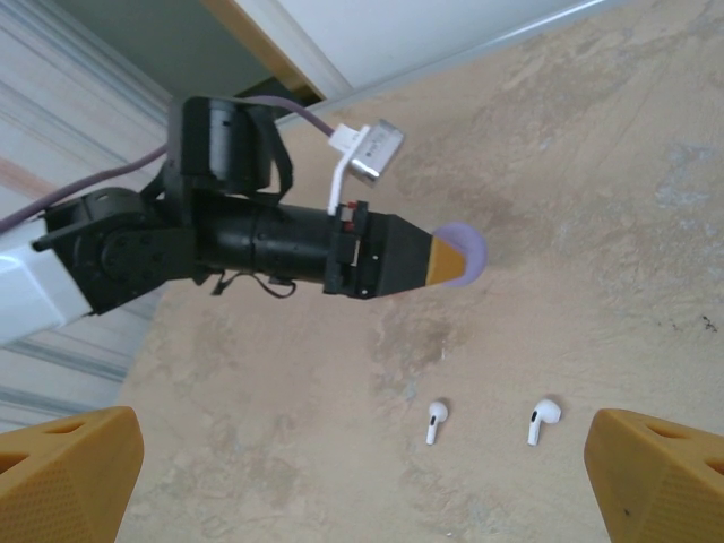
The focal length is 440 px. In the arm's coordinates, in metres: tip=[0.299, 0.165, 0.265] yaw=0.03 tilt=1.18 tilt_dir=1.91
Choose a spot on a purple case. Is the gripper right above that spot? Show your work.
Purple case: pixel (473, 247)
Where the gripper would land: (625, 529)
Offset right in the picture: about -0.035 m
Offset up in the picture: about 0.185 m
Picture right, in the arm's axes = (cos(yaw), sin(yaw)) = (cos(0.03), sin(0.03)) = (1.000, 0.030)
Picture up, in the arm's axes = (-sin(yaw), cos(yaw)) = (-0.030, 1.000)
Move = offset right * picture right + offset up * picture up = -0.035 * (1.000, 0.030) + 0.185 * (-0.030, 1.000) = (-0.041, 0.184) m
New position = tip + move = (0.299, 0.165) + (-0.041, 0.184) = (0.258, 0.349) m
Length of the move = sqrt((-0.041)^2 + 0.184^2) = 0.189 m
Lined up (within 0.02 m)? 0.189 >= 0.02, so no
